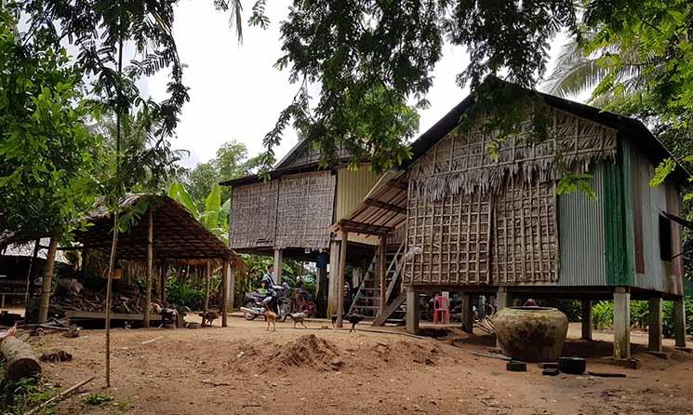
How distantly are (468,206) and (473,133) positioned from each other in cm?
148

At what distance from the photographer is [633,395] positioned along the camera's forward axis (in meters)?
7.52

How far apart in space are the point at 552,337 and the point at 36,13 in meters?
8.92

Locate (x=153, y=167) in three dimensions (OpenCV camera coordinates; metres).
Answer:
(-1.76, -0.37, 5.40)

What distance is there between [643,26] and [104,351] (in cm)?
834

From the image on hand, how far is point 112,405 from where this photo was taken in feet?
19.2

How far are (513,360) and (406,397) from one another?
3751 millimetres

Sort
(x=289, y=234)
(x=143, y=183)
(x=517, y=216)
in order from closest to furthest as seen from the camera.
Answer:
(x=143, y=183), (x=517, y=216), (x=289, y=234)

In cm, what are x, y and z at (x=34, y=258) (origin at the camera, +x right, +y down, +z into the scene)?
(-663, 108, 1254)

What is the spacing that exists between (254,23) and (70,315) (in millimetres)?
8665

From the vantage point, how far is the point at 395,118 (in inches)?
257

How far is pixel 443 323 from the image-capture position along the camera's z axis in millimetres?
17188

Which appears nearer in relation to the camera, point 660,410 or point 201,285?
point 660,410

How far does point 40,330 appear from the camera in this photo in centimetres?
1075

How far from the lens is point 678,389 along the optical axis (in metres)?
8.17

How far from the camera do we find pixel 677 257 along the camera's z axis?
1369 centimetres

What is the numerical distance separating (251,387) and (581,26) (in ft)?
19.0

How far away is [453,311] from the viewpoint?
1927cm

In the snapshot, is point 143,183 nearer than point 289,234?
Yes

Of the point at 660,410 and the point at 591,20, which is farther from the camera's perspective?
the point at 660,410

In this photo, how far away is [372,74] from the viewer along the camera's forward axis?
234 inches

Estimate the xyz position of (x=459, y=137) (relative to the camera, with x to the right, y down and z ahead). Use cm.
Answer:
(234, -145, 1218)

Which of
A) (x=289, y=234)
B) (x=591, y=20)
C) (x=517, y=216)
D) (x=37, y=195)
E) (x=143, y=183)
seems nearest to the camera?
(x=591, y=20)
